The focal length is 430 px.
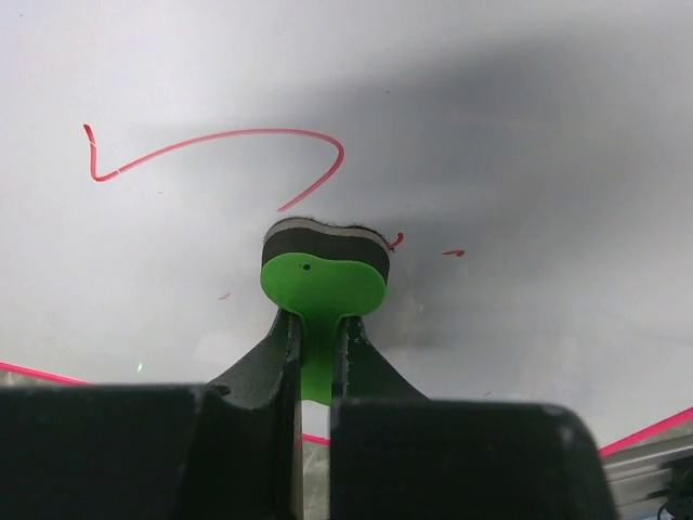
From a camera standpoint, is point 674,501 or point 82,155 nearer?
point 82,155

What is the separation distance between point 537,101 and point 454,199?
3.4 centimetres

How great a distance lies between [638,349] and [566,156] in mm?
100

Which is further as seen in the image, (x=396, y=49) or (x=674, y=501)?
(x=674, y=501)

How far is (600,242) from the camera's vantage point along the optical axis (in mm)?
138

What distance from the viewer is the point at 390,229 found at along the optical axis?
5.30 inches

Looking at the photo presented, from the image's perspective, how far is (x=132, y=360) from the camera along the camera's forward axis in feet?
0.584

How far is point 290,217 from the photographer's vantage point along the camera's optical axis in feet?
0.433

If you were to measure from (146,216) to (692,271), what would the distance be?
7.17 inches

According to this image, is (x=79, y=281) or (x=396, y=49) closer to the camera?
(x=396, y=49)

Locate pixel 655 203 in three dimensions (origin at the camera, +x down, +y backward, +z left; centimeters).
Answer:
(-1.8, -12.8, -9.5)

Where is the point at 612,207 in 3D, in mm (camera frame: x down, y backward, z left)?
(-17, -129, -82)

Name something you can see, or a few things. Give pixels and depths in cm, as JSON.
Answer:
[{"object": "green eraser", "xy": [323, 283], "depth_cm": 12.2}, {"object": "board", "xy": [520, 163], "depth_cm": 12.0}]

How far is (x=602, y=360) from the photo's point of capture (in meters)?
0.175

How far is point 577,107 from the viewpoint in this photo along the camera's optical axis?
11.1cm

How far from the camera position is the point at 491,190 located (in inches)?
4.96

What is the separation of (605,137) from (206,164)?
0.112 metres

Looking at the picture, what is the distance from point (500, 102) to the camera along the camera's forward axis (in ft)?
0.361
